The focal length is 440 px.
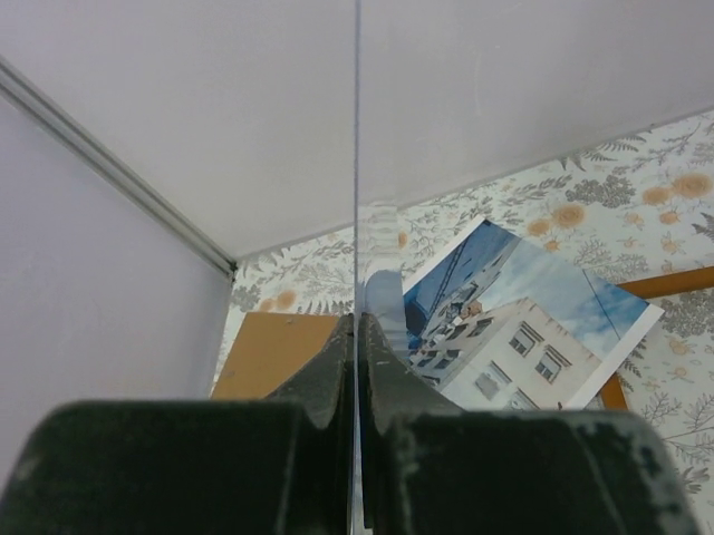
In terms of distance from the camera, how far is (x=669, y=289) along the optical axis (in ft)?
1.597

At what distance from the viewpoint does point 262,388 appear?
659mm

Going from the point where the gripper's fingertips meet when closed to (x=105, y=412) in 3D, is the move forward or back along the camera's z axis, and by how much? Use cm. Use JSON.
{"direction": "back", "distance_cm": 11.6}

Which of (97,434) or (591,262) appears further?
(591,262)

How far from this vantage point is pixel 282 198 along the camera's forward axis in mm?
774

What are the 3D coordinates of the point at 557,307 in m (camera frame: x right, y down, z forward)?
(0.238, 0.047, 0.535)

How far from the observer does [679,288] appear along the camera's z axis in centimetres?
48.4

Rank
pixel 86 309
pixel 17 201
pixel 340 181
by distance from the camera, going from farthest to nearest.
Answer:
pixel 340 181
pixel 86 309
pixel 17 201

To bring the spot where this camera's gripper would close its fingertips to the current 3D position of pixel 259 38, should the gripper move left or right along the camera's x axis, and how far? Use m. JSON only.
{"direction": "left", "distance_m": 0.131}

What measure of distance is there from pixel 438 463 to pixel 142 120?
0.748m

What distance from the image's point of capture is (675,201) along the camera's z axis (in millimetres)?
546

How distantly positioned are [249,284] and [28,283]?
345 millimetres

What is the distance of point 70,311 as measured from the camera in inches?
23.77

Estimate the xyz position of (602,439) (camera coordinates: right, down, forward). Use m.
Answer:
(0.018, 0.013, 0.032)

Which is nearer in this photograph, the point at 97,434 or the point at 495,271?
the point at 97,434

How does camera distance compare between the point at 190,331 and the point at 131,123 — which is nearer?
the point at 131,123

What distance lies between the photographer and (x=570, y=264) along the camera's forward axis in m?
0.560

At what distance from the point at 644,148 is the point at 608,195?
9.3 centimetres

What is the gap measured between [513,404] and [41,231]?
65.4cm

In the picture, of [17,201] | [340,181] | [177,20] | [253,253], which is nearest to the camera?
[177,20]

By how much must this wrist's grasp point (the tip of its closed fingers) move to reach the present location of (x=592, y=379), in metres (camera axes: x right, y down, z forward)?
(0.246, 0.099, 0.313)

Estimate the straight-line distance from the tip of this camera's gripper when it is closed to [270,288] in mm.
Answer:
667

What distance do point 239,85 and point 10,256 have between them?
1.215ft

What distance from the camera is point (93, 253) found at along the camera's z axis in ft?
2.148

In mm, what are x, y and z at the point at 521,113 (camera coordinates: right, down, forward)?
(229, -226, 631)

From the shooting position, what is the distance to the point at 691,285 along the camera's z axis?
18.89 inches

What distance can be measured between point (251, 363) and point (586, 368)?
0.488 m
